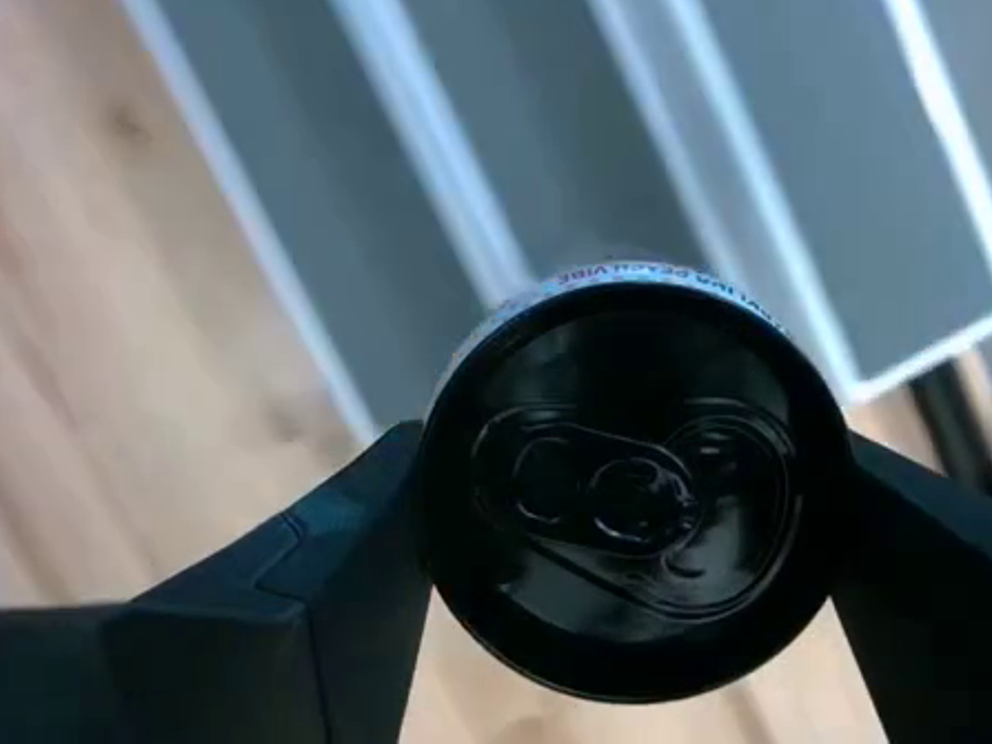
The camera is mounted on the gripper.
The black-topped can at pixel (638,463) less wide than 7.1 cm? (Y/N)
Y
